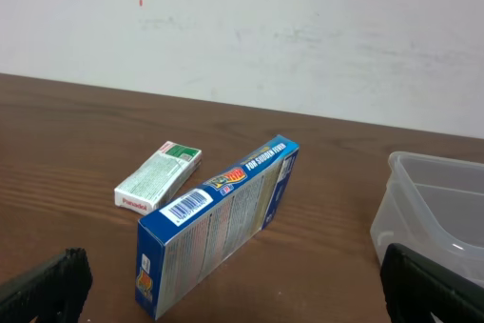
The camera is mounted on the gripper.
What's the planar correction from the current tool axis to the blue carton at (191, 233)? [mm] Left 24 mm, then down 69 mm.
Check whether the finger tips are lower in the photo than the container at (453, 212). Yes.
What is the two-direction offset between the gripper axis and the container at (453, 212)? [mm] Right 248 mm, then down 137 mm.
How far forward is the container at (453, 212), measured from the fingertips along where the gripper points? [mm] Approximately 204 mm.
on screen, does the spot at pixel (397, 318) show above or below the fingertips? Below.
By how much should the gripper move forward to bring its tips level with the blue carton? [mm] Approximately 92 mm.
